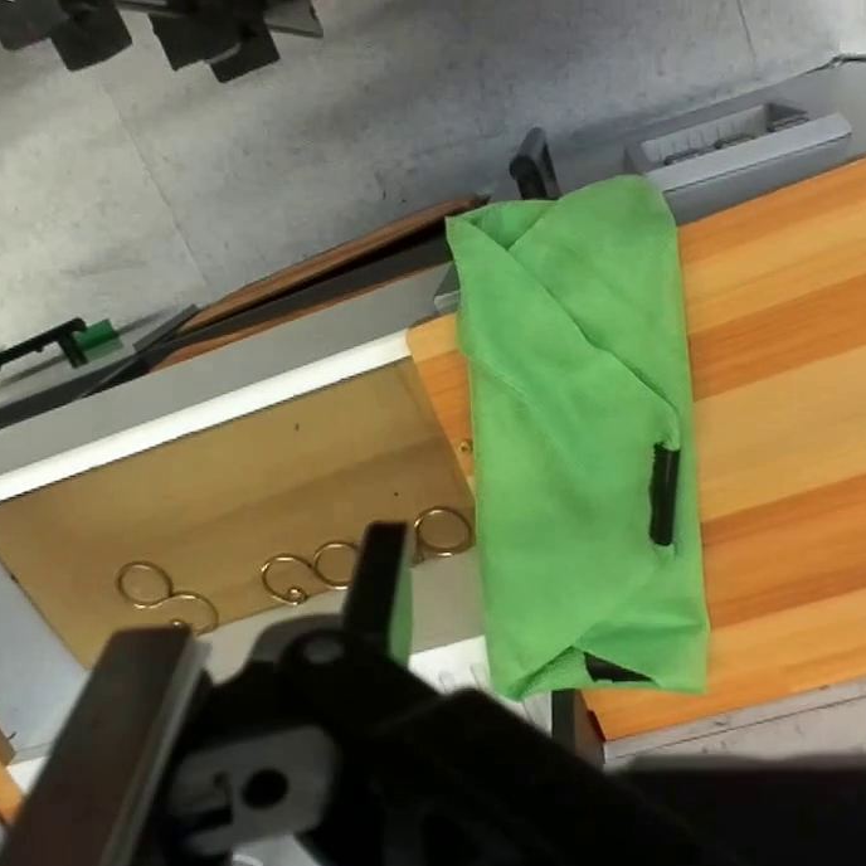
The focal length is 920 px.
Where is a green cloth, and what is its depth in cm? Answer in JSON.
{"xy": [573, 334], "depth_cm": 39.4}
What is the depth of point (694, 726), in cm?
49.1
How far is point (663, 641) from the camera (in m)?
0.443
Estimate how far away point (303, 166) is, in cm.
97.3
